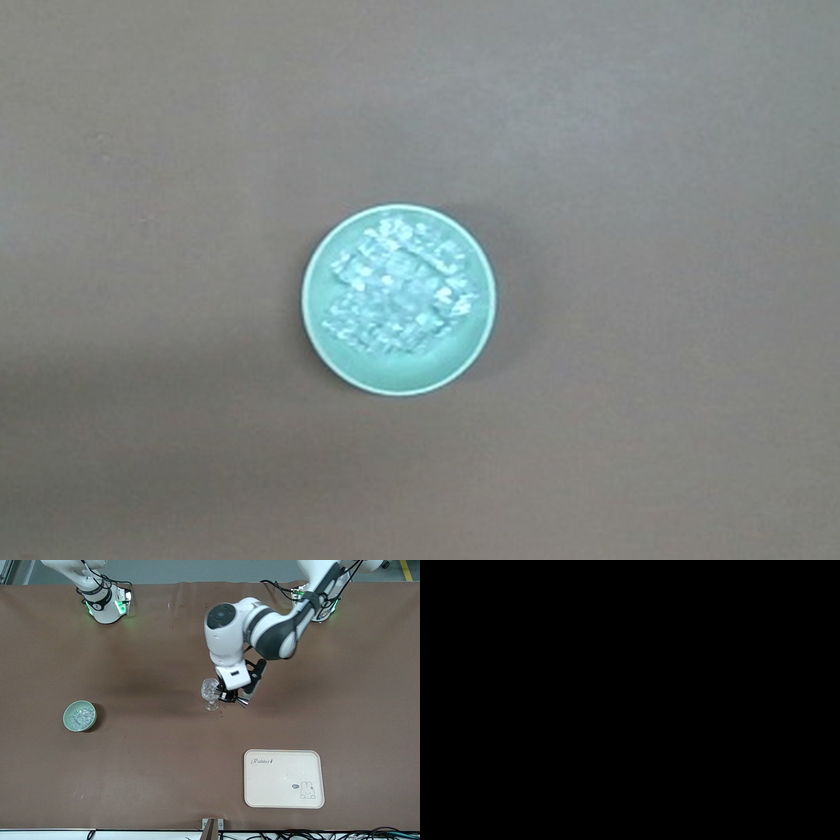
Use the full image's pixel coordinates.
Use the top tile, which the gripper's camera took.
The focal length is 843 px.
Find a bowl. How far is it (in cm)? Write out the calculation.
Location: (315, 300)
Edge pixels: (302, 300), (496, 300)
Apparent size = 496 - 302 = 194 px
Actual size ~ 13.7 cm
Depth = focal length * actual size / apparent size = 843 * 13.7 / 194 = 59.5 cm
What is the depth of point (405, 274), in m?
0.609
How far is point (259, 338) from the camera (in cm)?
64.9
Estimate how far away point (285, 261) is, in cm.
63.8
